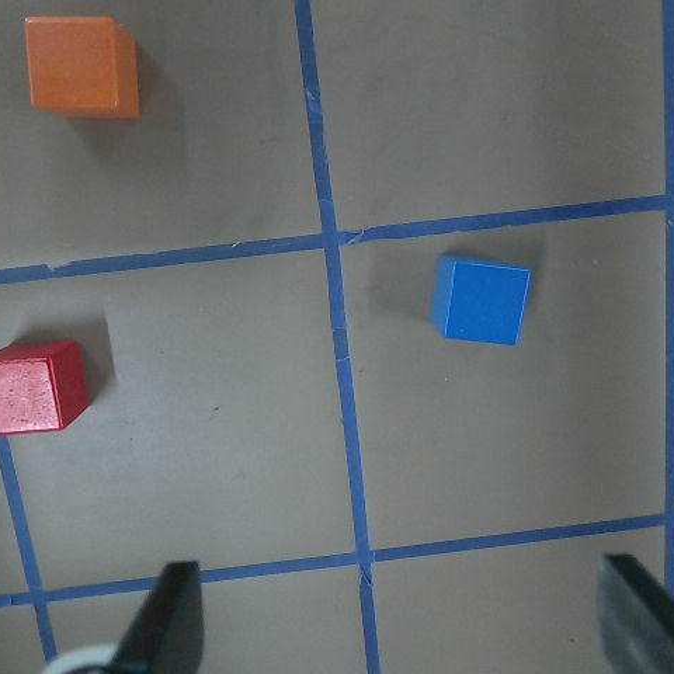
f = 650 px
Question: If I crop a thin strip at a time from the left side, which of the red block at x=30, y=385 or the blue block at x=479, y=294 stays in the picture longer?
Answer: The blue block

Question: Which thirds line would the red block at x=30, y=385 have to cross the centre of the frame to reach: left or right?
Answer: Right

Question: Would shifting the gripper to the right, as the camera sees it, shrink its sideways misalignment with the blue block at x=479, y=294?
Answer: Yes

